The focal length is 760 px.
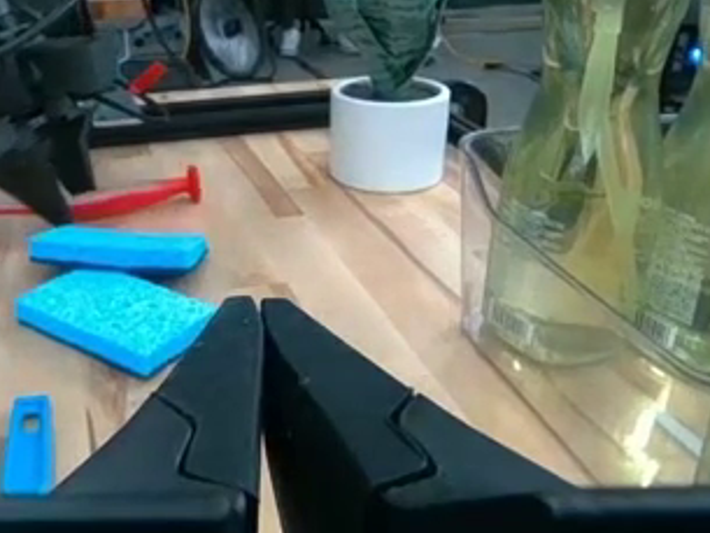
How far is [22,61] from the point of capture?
442 mm

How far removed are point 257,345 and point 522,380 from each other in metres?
0.34

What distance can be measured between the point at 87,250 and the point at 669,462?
12.93 inches

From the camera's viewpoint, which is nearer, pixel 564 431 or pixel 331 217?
pixel 564 431

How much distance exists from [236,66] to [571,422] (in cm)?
397.4

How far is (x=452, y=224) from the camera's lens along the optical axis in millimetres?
577

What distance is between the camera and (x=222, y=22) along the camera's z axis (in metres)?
4.03

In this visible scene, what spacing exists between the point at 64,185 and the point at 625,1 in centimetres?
39.1

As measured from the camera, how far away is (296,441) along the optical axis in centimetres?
8.6

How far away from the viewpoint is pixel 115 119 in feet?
2.35

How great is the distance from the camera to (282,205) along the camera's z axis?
59.1 cm

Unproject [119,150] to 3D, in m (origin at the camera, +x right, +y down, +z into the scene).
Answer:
(-0.223, -0.110, 0.690)

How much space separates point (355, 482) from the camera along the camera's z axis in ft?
0.22

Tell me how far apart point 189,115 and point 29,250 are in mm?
319

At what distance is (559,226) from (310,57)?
3986 millimetres

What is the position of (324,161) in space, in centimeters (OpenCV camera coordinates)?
(-2.8, -9.4, 68.0)

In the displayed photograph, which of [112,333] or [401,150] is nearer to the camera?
[112,333]

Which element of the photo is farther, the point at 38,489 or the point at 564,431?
the point at 564,431

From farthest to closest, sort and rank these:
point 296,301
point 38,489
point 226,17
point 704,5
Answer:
point 226,17 → point 296,301 → point 704,5 → point 38,489

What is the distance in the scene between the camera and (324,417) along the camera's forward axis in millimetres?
76

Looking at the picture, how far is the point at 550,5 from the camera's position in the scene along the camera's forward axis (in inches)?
14.36

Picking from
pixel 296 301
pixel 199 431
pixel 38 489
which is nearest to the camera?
pixel 199 431

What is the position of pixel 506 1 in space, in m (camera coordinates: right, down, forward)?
(0.991, -1.782, 5.245)
